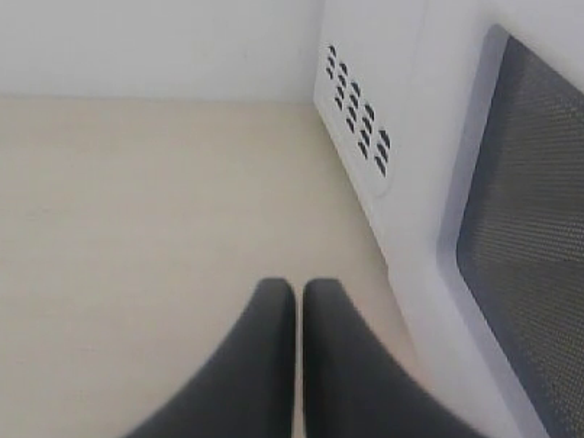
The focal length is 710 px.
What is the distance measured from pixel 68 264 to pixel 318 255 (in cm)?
16.2

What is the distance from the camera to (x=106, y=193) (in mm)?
535

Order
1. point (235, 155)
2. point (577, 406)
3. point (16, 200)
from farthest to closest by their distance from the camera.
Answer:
point (235, 155)
point (16, 200)
point (577, 406)

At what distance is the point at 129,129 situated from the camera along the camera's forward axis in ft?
2.066

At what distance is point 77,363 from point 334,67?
12.89 inches

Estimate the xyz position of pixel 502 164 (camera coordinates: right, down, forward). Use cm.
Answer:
(9.5, -2.5, 31.9)

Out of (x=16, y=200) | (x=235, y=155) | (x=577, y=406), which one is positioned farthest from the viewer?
(x=235, y=155)

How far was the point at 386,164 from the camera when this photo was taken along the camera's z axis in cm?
46.6

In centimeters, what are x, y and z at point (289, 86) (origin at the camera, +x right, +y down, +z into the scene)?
(-0.3, -12.8, 68.2)

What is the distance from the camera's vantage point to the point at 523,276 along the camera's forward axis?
1.003 ft

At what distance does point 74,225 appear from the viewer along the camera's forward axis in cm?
49.7

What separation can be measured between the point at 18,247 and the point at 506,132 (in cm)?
32.0

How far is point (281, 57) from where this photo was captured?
663 millimetres

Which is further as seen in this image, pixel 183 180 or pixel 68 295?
pixel 183 180

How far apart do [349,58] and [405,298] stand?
0.207 m

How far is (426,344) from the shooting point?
0.406m

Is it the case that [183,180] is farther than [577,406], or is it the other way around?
[183,180]

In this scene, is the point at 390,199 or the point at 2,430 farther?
the point at 390,199

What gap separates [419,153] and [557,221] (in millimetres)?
134

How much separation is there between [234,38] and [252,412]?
23.77 inches

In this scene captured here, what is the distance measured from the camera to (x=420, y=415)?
0.074 m

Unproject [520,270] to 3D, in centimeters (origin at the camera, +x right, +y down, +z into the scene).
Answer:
(9.8, 2.2, 30.7)

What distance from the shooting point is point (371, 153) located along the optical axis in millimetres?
495
